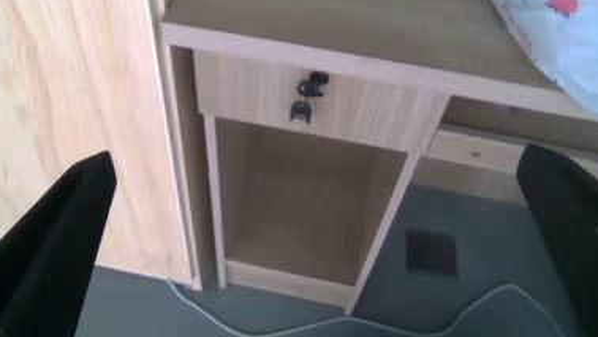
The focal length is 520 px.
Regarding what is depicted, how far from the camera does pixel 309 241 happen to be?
1.03 metres

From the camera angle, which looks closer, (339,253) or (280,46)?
(280,46)

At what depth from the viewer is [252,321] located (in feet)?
3.41

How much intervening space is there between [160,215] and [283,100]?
331 mm

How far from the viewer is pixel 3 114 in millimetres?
677

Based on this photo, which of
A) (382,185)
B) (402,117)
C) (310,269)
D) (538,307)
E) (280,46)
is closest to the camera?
(280,46)

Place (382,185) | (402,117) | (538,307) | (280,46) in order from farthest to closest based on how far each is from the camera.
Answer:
(538,307), (382,185), (402,117), (280,46)

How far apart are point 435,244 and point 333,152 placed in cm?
31.2

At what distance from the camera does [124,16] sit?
0.54 m

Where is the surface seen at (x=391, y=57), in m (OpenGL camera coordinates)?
(0.092, 0.111, -0.538)

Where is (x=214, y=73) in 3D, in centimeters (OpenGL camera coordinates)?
(-9.8, 10.7, -59.2)

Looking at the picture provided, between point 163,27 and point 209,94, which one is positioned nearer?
point 163,27

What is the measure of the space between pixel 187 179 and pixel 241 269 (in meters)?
0.32

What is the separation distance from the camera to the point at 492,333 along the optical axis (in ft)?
3.53

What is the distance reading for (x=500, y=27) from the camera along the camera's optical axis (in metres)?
0.59

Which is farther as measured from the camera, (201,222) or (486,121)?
(201,222)

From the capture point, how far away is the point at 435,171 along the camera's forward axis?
123.3 cm

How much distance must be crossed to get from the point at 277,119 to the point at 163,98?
0.456 ft

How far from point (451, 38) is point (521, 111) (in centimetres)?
13.9

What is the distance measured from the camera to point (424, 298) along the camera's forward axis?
3.639ft

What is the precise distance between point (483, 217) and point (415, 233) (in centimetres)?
18.0

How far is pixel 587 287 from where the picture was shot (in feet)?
0.35

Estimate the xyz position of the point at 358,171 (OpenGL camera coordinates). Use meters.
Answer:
(0.127, -0.009, -1.154)
